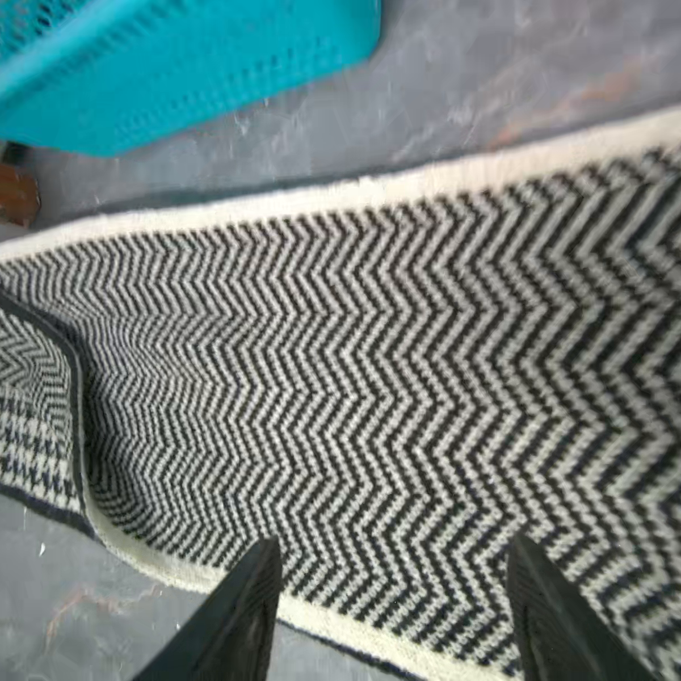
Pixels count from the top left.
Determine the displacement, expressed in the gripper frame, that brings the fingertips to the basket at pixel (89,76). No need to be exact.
Left 172 mm, up 115 mm, forward 186 mm
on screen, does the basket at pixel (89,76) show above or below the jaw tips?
Above
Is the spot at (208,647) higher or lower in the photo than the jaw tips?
Lower
